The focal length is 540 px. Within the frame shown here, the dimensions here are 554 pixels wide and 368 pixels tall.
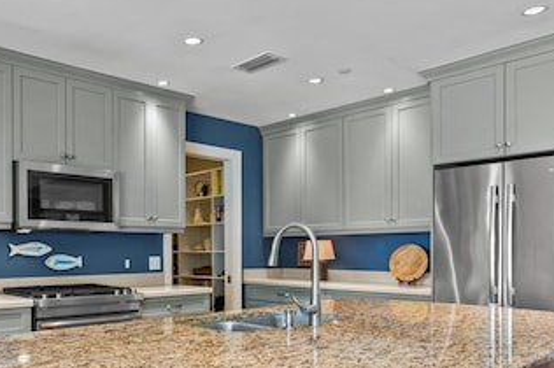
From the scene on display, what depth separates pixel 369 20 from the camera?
3224mm

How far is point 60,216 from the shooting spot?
3.41 meters

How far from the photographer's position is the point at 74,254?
3.83 m

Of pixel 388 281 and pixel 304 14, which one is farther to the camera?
pixel 388 281

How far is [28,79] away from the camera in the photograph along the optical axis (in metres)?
3.37

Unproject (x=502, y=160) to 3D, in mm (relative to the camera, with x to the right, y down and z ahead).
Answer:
(1370, -121, 3749)

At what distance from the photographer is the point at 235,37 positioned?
10.9 feet

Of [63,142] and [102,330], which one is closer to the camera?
[102,330]

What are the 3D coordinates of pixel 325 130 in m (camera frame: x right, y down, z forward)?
(0.39, -0.46, 5.05)

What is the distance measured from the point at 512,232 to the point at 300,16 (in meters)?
1.82

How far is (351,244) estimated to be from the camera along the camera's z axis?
5090 millimetres

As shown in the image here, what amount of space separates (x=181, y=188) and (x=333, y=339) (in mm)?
2870

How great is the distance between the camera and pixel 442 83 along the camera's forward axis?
4.05 meters

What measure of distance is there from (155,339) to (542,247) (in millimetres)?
2675

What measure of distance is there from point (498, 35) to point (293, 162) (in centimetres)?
212

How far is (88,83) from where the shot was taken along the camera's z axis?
372 centimetres

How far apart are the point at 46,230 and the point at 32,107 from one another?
0.87 m

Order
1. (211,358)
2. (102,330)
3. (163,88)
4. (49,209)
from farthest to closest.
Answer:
(163,88), (49,209), (102,330), (211,358)

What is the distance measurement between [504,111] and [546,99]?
0.23m

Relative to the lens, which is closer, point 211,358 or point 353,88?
point 211,358

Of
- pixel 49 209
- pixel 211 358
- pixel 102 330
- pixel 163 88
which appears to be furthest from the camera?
pixel 163 88

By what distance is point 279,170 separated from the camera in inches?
211

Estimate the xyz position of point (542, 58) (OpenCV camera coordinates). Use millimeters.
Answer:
(1517, -710, 3648)
